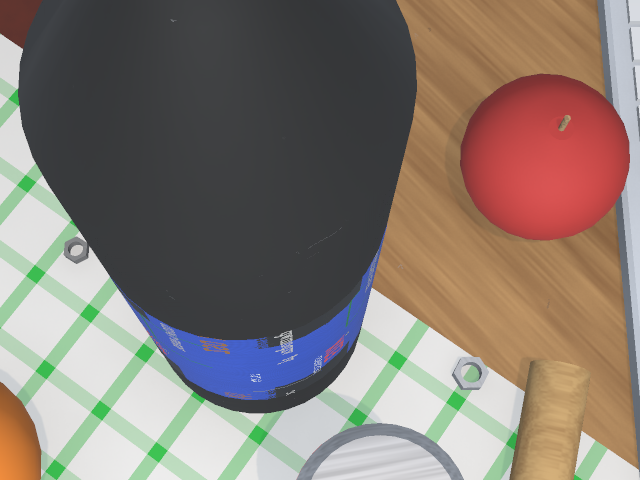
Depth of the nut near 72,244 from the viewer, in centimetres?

46.6

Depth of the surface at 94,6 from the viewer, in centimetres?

19.4

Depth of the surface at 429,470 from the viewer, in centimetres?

31.2

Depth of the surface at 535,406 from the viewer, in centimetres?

43.0

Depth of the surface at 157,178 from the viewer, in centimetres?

21.0

